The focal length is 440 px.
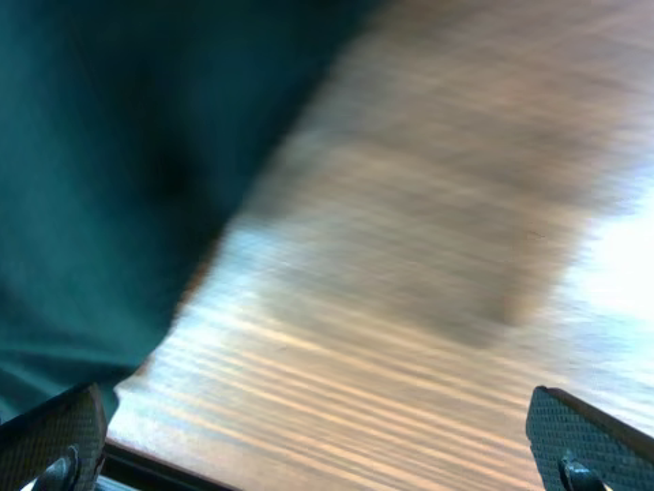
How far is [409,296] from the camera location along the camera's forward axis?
0.348ft

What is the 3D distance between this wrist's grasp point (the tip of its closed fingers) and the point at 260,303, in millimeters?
41

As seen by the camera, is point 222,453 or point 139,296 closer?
point 139,296

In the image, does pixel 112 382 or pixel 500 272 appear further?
pixel 112 382

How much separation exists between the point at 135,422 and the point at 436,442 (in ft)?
0.554

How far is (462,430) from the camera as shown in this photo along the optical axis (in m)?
0.144

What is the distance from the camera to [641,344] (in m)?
0.095

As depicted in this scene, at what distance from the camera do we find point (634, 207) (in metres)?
0.074

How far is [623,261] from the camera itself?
0.082 metres

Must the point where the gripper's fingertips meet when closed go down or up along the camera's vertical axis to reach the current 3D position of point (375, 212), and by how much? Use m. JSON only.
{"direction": "up", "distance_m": 0.042}

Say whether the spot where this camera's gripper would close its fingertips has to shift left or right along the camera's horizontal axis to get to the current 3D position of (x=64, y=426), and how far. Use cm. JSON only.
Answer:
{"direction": "left", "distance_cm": 4.7}

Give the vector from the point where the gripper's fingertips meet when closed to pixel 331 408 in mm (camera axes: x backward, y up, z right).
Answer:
(-64, -24, 2)

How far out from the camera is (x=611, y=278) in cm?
8.6

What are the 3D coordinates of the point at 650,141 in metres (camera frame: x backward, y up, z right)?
(-0.066, 0.016, 0.049)

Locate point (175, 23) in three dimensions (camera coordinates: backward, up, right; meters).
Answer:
(-0.075, 0.038, -0.026)

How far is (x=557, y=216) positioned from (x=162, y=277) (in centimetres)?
10.4

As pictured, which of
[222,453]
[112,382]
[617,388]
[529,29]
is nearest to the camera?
[529,29]

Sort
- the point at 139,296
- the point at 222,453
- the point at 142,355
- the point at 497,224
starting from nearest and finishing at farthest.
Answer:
1. the point at 497,224
2. the point at 139,296
3. the point at 142,355
4. the point at 222,453

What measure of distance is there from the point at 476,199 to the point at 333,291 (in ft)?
0.148

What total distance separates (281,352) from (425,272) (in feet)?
0.208

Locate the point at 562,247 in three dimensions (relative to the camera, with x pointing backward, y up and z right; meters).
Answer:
(-0.084, 0.000, 0.045)

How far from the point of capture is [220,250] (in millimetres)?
115

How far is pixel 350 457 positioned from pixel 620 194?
0.155m

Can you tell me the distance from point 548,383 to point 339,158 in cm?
8.1

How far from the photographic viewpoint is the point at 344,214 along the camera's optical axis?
0.094 m

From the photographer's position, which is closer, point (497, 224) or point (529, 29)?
point (529, 29)

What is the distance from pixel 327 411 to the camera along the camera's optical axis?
162mm
